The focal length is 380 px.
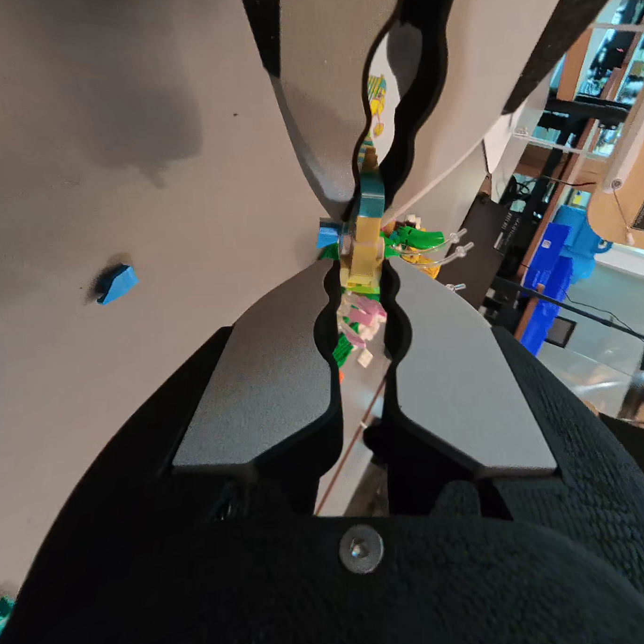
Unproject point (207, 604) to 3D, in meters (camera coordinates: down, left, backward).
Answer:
(0.033, 0.013, -0.050)

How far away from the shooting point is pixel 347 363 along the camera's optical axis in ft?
1.300

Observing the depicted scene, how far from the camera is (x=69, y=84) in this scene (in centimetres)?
11.4

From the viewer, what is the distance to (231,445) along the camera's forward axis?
7.2 cm

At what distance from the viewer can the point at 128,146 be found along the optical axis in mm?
134

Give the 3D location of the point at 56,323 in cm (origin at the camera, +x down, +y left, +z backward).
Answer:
(-0.1, 9.2, -14.6)

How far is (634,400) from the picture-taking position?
3.367 m

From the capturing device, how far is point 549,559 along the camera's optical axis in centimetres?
4.9

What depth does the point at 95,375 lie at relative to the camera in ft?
0.555

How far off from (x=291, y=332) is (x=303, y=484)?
3.4 centimetres

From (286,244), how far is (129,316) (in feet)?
0.310

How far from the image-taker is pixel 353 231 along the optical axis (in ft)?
0.404

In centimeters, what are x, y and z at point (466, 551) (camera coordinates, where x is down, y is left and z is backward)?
(3.0, -2.0, -5.1)

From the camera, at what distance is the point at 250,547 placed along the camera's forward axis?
54mm

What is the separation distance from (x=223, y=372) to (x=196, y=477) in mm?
23

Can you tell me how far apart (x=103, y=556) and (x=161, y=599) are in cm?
1.4

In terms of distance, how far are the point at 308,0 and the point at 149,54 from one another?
0.074m
